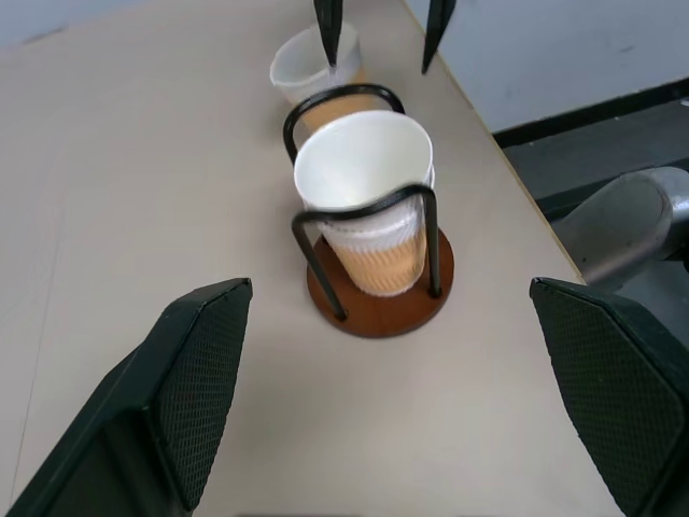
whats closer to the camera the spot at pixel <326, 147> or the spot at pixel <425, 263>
the spot at pixel <326, 147>
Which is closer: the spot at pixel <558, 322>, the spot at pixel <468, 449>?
the spot at pixel <558, 322>
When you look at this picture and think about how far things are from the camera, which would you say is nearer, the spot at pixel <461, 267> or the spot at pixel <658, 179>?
the spot at pixel <461, 267>
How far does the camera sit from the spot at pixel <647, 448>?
roughly 6.4 cm
